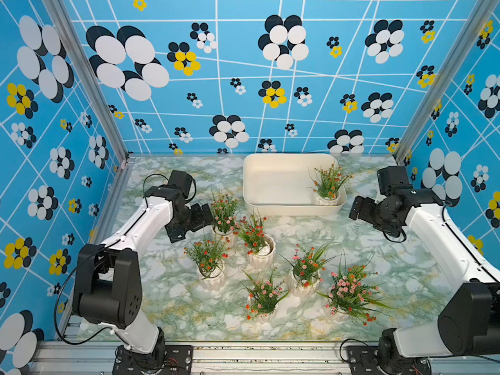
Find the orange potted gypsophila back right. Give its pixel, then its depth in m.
(329, 181), 0.997 m
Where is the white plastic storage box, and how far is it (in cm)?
(276, 185), 111.8 cm
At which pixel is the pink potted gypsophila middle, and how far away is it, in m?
(305, 276), 0.785 m
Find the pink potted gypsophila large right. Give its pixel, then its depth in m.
(351, 293), 0.716 m
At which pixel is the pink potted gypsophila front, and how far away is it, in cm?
(264, 294), 73.6 cm
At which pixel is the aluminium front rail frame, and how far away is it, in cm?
(223, 372), 74.5 cm
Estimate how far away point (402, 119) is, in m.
1.124
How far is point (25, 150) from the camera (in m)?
0.718
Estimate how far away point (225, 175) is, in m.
1.169
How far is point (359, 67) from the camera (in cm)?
96.9
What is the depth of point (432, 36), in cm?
88.9
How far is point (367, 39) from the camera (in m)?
0.897
